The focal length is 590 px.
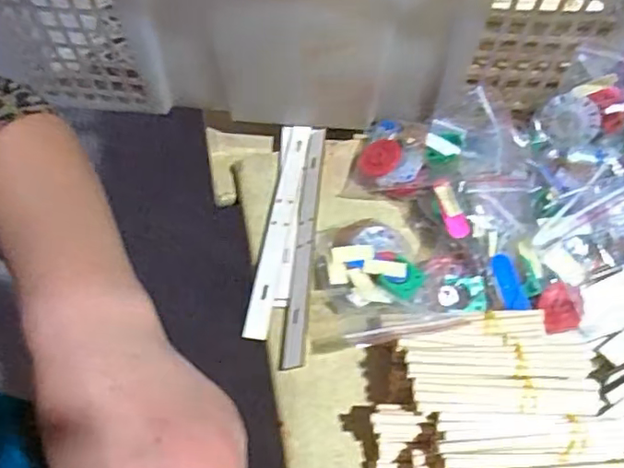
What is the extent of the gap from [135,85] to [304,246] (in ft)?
0.60

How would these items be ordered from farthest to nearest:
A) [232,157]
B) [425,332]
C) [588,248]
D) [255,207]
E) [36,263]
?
[232,157] > [255,207] > [588,248] > [425,332] > [36,263]

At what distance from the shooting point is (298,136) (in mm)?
481

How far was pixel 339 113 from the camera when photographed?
470mm

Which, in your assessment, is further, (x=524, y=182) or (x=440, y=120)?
(x=440, y=120)

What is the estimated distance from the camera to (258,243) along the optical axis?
0.43m

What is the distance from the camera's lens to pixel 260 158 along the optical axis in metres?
0.48

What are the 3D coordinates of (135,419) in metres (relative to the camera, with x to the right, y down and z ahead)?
(-0.071, 0.075, 0.239)

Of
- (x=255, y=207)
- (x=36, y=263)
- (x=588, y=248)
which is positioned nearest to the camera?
(x=36, y=263)

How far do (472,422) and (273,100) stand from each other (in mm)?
276

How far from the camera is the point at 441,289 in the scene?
0.40 meters

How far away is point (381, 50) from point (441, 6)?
0.06 m

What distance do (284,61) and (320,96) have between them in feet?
0.15

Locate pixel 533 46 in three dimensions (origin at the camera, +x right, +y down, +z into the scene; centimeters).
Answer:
(14.9, -12.6, 39.7)

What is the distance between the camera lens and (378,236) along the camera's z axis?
1.356 ft

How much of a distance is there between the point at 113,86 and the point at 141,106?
0.091 feet

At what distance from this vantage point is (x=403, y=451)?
0.34 metres

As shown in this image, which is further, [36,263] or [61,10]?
[61,10]

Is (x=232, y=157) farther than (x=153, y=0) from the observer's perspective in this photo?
Yes

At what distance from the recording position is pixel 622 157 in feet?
1.38

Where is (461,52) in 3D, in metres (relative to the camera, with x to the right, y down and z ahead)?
(0.101, -0.122, 0.398)

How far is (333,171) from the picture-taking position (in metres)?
0.47

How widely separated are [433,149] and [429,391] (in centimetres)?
18.3
